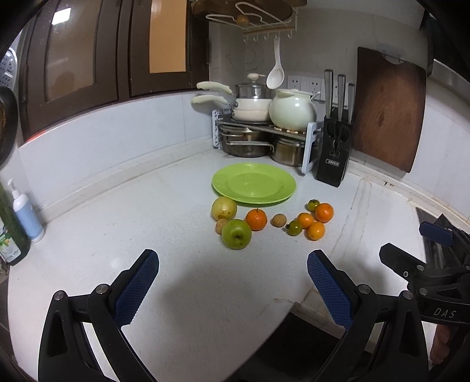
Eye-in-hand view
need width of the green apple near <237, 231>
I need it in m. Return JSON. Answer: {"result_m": 0.048}
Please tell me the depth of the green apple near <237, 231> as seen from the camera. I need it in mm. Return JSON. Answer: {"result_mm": 282}
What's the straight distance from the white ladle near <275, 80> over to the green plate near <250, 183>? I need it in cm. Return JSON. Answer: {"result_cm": 39.5}
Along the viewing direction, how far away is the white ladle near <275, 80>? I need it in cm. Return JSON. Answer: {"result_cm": 52.7}
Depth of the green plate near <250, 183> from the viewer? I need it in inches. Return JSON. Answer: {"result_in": 19.2}
